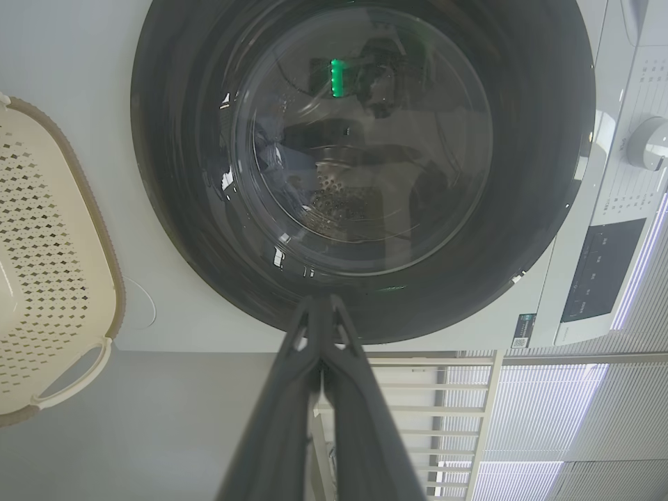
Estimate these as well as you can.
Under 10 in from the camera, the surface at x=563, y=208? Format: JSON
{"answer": false}
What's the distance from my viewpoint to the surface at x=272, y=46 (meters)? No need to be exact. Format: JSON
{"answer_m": 0.36}
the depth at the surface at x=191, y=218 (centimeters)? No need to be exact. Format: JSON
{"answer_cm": 42}
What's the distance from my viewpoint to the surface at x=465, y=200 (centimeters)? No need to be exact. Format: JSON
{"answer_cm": 40}
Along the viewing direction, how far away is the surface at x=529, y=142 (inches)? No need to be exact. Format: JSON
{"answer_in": 14}
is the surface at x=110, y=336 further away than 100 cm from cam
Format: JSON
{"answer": false}
